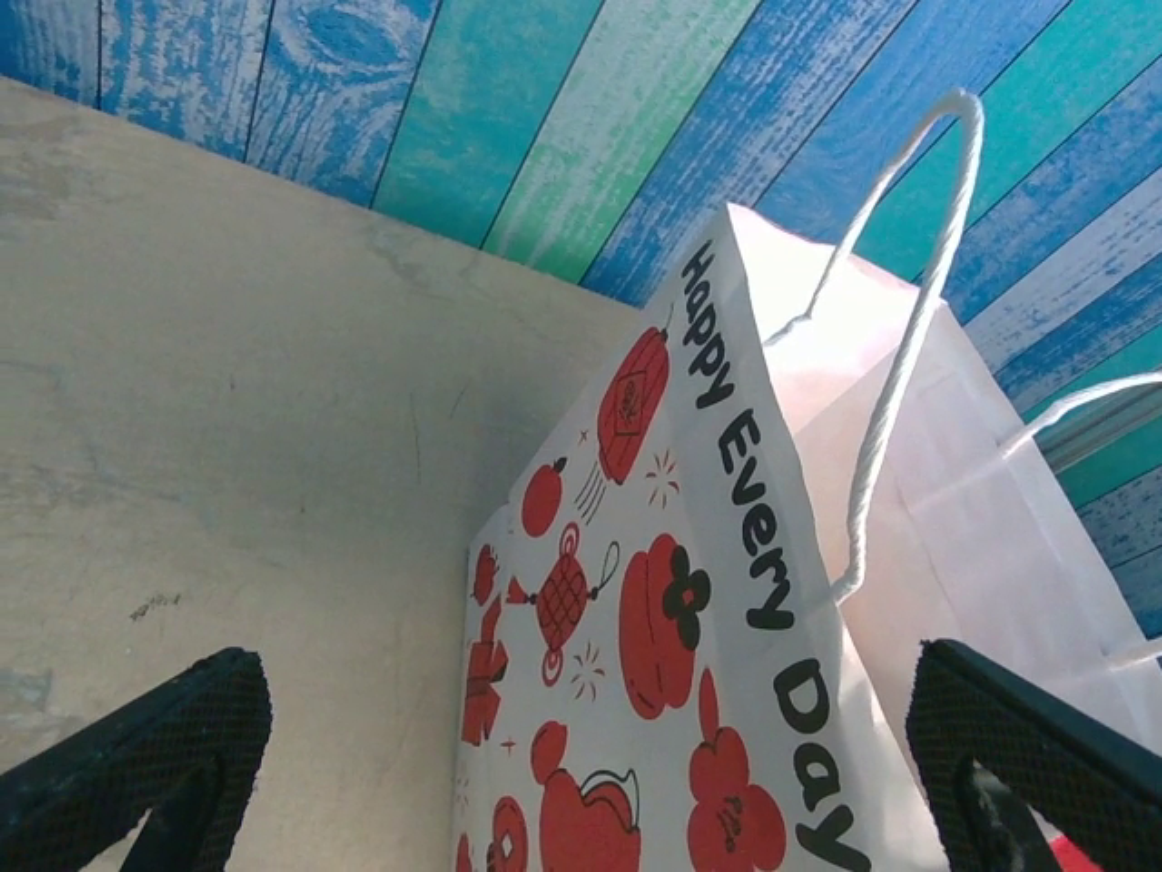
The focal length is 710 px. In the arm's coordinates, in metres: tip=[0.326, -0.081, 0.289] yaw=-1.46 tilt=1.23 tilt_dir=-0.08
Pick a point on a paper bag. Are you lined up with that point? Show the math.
Paper bag: at (727, 616)
Spot straight below the gripper: below the picture
Gap right in the picture ≈ 0.071 m
Gap up in the picture ≈ 0.050 m
Picture right, in the arm's axes = (cos(yaw), sin(yaw)) = (cos(-1.46), sin(-1.46)) = (0.111, -0.994)
Picture up, in the arm's axes = (-sin(yaw), cos(yaw)) = (0.994, 0.111)
Move = gap right * picture right + gap up * picture up = 0.071 * (0.111, -0.994) + 0.050 * (0.994, 0.111) = (0.058, -0.065) m
Goal = tip + move = (0.326, -0.081) + (0.058, -0.065) = (0.384, -0.146) m
Distance to move = sqrt(0.058^2 + (-0.065)^2) = 0.087 m
Lined up (within 0.02 m)? 0.087 >= 0.02, so no
